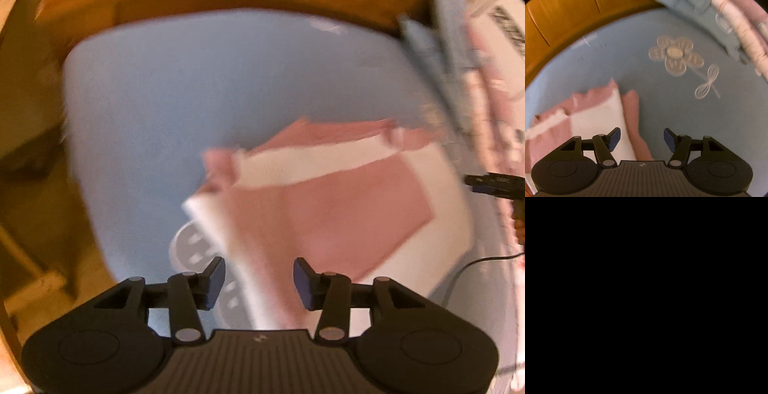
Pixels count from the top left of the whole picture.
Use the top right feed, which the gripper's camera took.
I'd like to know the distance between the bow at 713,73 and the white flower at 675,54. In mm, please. about 124 millimetres
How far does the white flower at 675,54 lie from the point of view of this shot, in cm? about 30.9 centimetres
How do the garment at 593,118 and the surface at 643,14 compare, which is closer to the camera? the garment at 593,118
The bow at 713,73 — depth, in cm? about 26.8 centimetres
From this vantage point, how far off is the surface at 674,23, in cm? about 37.8 centimetres
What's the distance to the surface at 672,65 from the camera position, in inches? about 11.6 inches
